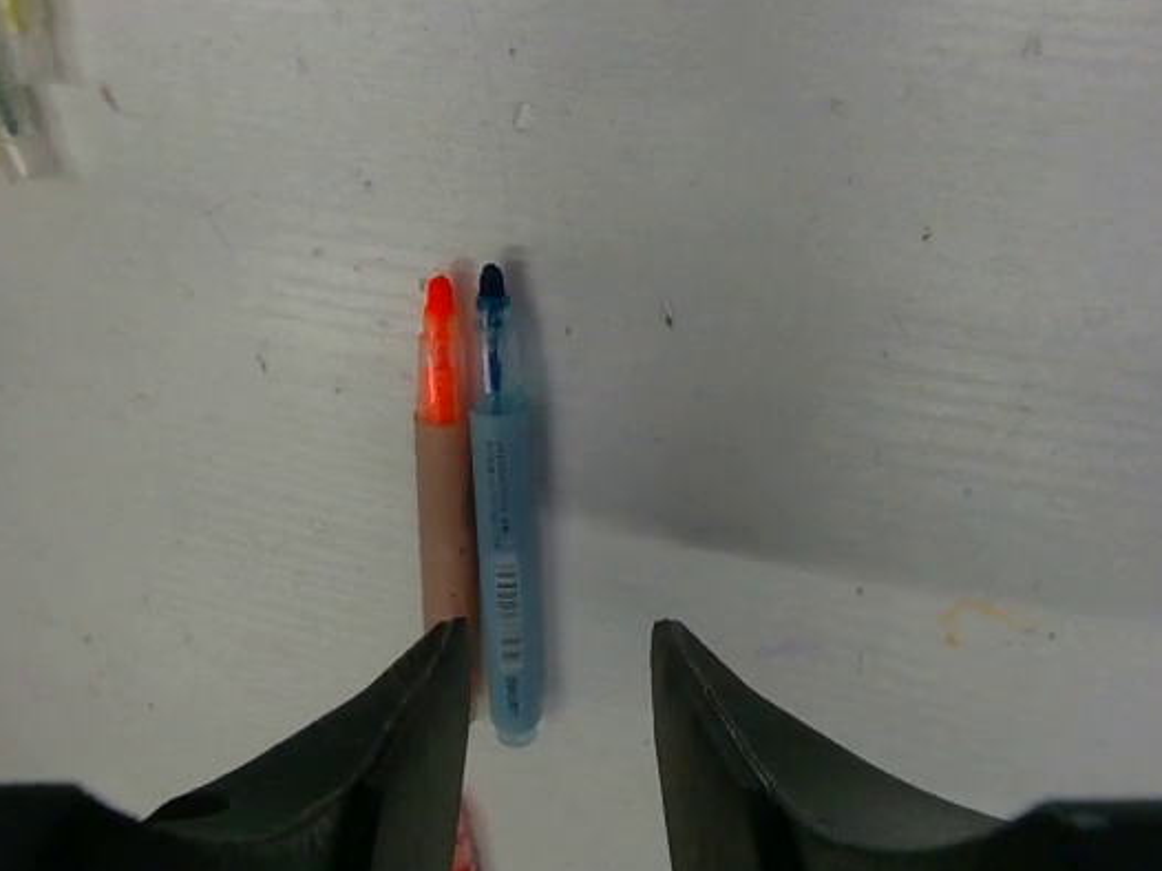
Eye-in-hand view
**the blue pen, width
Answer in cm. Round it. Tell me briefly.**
The blue pen: about 1 cm.

